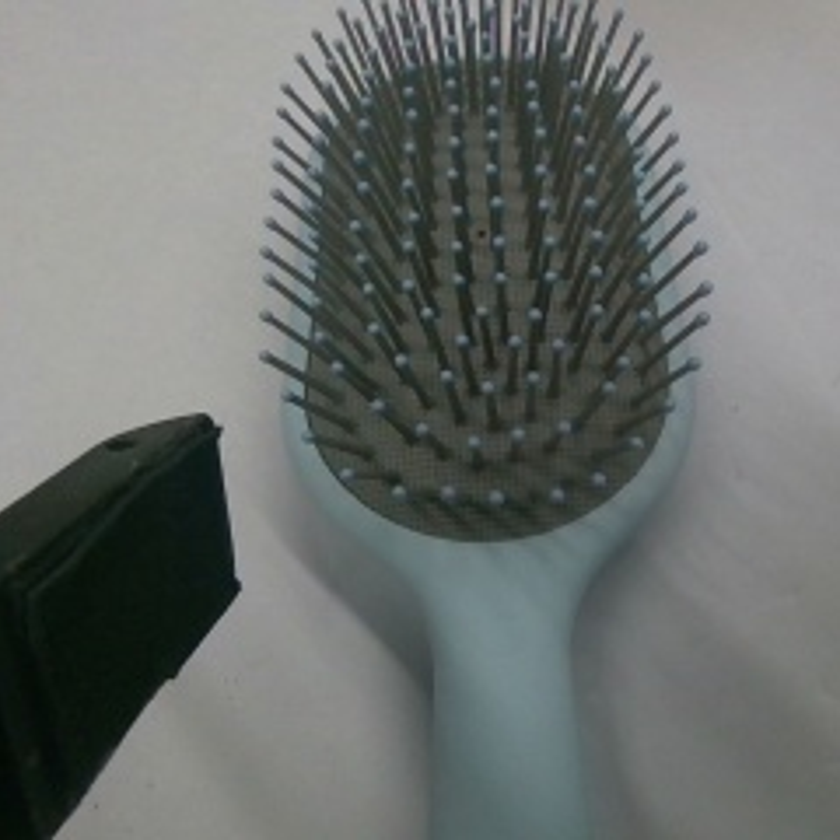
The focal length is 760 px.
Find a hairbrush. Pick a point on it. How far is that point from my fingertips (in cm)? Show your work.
Where the fingertips would meet: pixel (597, 463), depth ≈ 11.2 cm
Hairbrush: pixel (491, 320), depth ≈ 12.5 cm
Ahead = object depth - fingertip depth = 12.5 - 11.2 = 1.3 cm
Right of the fingertips ≈ -1.6 cm
Down from the fingertips ≈ -2.3 cm
Straight-line distance = √(ahead² + right² + down²) = √(1.3² + (-1.6)² + (-2.3)²) = 3.1 cm
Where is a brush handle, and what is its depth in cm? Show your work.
Pixel: (509, 775)
Edges: (437, 705), (573, 702)
Size in pixels = √((573 - 437)² + (705 - 702)²) = 136 px
Physical size ≈ 1.9 cm
Distance from the camera = focal length × physical size / size in pixels = 760 × 1.9 / 136 = 10.6 cm
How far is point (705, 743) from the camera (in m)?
0.121
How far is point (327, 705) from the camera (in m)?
0.123
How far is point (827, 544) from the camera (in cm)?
13.6
